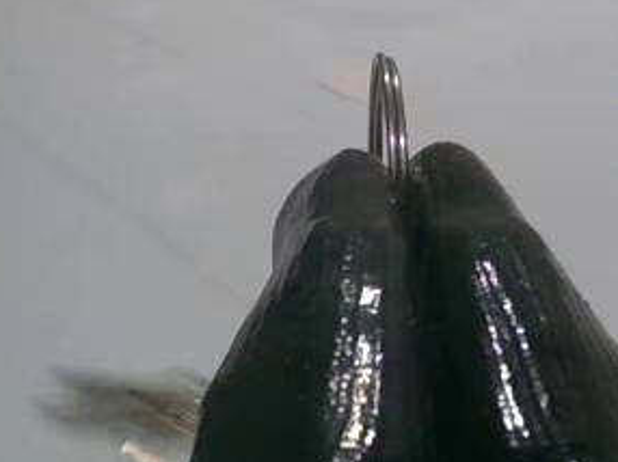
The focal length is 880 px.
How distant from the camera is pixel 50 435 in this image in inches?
9.95

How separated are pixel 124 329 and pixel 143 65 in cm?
22.0

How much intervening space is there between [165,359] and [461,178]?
0.678 ft

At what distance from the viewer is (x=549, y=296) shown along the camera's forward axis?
0.07 meters

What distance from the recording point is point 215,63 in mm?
478

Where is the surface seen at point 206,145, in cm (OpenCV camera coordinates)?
(-4.7, -3.9, 39.9)

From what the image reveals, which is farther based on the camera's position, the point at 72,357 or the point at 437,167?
the point at 72,357

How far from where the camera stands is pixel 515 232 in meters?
0.07

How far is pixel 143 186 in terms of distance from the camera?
37.0 cm

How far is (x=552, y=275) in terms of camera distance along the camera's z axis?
0.07 metres

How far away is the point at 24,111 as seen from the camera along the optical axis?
42.6 centimetres

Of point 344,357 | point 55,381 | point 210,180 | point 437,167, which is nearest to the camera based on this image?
point 344,357

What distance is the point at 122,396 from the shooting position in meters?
0.27

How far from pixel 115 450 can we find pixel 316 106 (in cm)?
22.8

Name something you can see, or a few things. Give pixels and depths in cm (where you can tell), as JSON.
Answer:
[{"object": "keys", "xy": [128, 411], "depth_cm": 26.0}, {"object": "thin metal ring", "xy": [387, 109]}]

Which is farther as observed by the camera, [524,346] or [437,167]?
[437,167]

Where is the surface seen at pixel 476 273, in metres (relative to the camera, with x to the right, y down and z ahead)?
(0.013, 0.003, 0.069)
